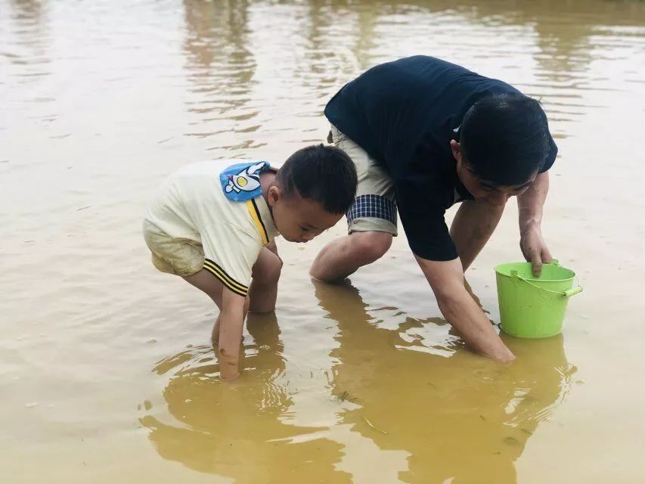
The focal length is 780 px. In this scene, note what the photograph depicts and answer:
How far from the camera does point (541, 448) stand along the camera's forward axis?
2471mm

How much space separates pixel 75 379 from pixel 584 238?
8.94 ft

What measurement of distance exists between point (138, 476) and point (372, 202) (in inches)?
62.6

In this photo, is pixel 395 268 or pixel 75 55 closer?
pixel 395 268

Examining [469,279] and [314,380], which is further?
[469,279]

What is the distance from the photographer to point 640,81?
7711mm

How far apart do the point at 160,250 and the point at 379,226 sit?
97cm

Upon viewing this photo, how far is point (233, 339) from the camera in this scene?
2.76 m

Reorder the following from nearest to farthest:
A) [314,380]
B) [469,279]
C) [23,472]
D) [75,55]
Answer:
[23,472]
[314,380]
[469,279]
[75,55]

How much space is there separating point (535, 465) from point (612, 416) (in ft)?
1.42

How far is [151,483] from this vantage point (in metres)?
2.33

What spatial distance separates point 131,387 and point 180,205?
0.71 meters

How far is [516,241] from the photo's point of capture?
14.0ft

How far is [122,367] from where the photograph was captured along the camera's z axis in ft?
10.0

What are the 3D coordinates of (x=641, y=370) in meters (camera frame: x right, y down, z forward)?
(1.21, 0.49, 2.94)

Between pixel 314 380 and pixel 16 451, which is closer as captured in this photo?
pixel 16 451

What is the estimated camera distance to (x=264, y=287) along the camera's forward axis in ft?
11.2

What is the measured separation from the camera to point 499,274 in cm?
323

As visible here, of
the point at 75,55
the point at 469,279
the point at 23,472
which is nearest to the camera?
the point at 23,472

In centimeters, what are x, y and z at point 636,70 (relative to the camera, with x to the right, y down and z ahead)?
(332, -181, 822)

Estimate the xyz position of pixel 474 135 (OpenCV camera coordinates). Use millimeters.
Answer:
(502, -351, 2562)

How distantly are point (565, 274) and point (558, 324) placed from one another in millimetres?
242

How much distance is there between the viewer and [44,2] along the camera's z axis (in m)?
15.9
